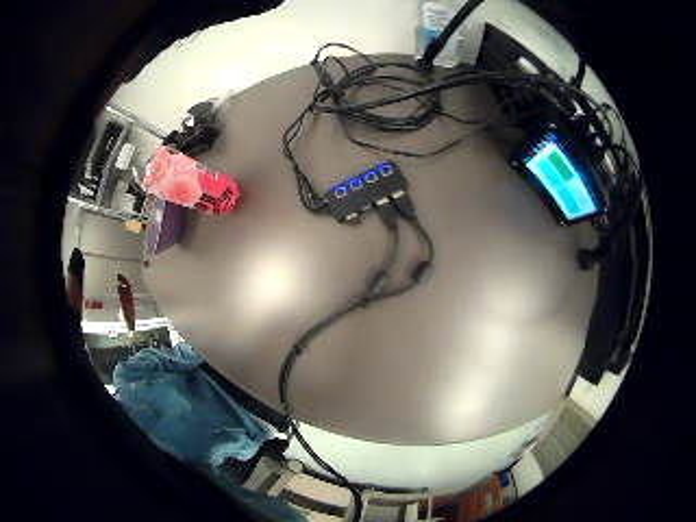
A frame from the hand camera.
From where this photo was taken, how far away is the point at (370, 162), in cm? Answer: roughly 19.8 cm
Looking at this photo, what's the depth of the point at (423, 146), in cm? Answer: roughly 19.0 cm
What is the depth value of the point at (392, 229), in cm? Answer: roughly 18.2 cm
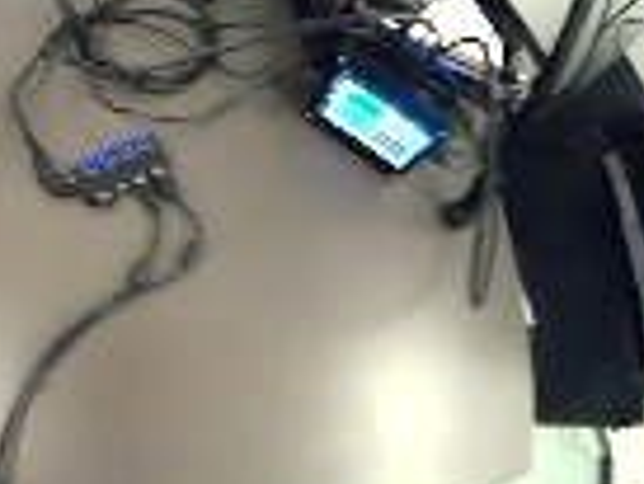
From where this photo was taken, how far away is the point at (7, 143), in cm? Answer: roughly 25.1 cm
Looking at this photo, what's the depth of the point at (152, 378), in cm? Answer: roughly 25.2 cm
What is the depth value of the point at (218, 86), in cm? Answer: roughly 38.1 cm
